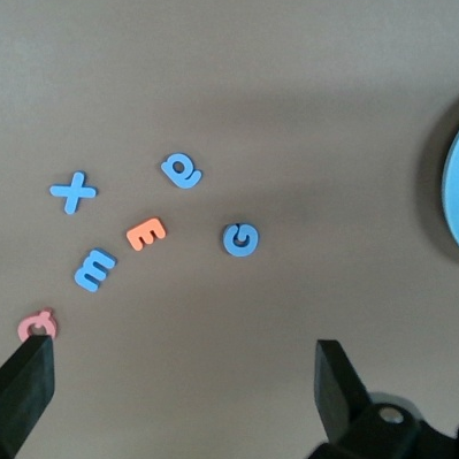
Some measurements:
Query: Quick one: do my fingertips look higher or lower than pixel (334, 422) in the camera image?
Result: Higher.
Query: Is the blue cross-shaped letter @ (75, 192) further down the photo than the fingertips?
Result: Nope.
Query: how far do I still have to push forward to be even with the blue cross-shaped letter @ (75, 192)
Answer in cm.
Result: 22.3 centimeters.
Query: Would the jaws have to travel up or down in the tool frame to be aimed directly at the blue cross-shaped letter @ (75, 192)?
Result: Up.
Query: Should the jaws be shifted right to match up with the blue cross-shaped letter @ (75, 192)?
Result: Nope.
